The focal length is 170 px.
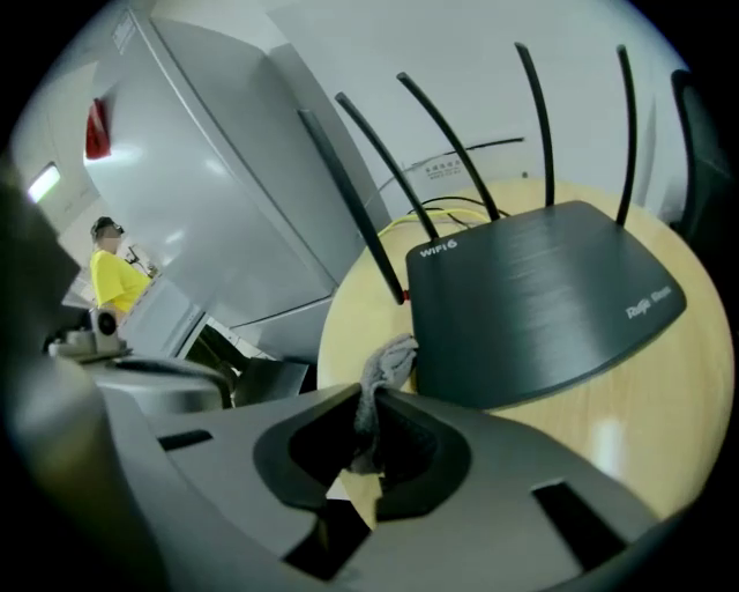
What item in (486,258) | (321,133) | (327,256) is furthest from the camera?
(327,256)

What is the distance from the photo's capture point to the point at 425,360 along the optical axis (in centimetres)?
11.2

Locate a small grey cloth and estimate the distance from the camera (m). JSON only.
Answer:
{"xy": [389, 361], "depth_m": 0.115}

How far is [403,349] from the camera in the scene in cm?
12.7

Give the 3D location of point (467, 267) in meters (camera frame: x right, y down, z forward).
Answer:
(0.089, -0.023, 0.146)

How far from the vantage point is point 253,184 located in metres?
0.224

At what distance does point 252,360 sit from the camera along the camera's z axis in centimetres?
69.9

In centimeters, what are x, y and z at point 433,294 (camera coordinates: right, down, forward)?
(5.5, 0.1, 14.5)

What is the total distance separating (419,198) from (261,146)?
1.331 ft

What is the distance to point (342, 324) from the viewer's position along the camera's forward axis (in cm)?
24.0

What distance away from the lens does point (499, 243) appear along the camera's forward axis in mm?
144

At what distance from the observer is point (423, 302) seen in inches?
5.71

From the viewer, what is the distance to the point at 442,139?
32.0cm

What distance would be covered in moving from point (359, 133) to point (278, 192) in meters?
0.273

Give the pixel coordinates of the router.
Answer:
(539, 303)

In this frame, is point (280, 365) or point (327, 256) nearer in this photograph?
point (327, 256)

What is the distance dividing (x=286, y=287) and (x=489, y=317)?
0.352 metres

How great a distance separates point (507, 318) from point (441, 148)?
0.445 m

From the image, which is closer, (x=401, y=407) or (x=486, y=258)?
(x=401, y=407)
